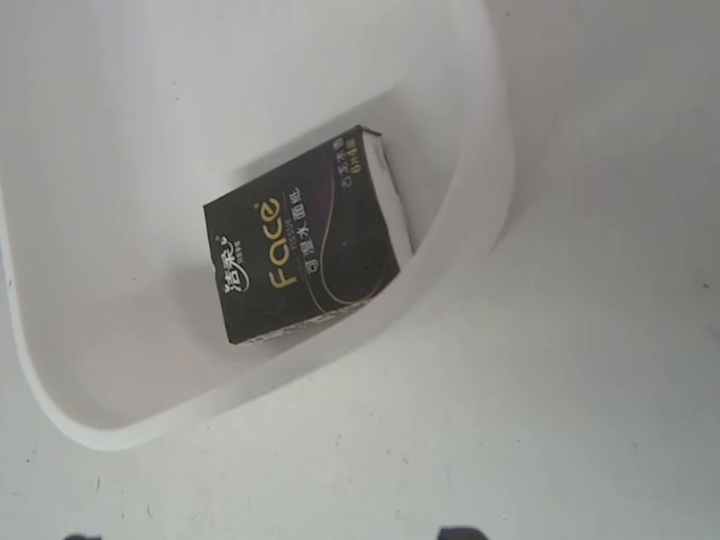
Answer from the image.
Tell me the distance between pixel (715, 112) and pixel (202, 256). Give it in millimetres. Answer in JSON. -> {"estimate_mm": 151}
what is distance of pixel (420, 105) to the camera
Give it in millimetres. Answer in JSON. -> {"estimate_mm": 176}
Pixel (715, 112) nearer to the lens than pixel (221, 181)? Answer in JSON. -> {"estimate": true}
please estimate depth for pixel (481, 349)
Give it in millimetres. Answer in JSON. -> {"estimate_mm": 169}
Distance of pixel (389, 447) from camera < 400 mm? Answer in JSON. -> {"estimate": true}
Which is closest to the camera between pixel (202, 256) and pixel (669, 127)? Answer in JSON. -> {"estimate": "pixel (669, 127)"}
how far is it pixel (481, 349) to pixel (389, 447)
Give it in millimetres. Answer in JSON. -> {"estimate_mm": 38}
